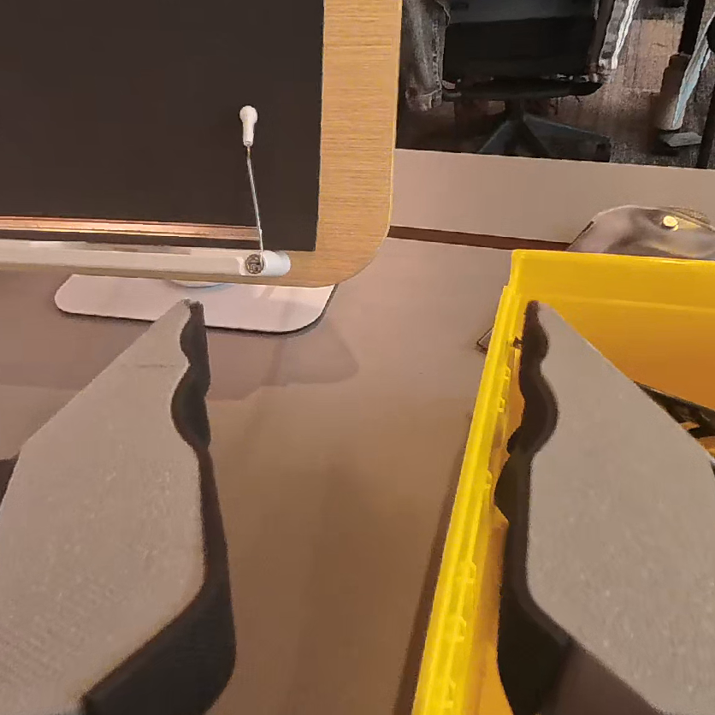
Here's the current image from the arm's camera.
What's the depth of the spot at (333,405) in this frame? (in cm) About 44.7 cm
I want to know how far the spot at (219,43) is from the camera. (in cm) About 41.5 cm
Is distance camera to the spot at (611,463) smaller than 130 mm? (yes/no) Yes
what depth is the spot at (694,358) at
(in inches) About 15.1 in
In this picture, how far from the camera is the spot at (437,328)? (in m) About 0.498 m
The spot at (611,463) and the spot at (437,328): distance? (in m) About 0.411 m
